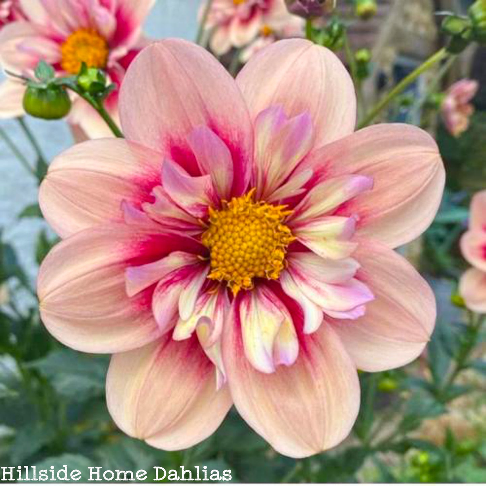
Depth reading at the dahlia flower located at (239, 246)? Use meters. around 0.247 meters
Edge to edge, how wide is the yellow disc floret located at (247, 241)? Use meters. around 0.021 meters
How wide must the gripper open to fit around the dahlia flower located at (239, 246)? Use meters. around 0.097 meters
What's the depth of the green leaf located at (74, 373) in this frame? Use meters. around 0.361 meters
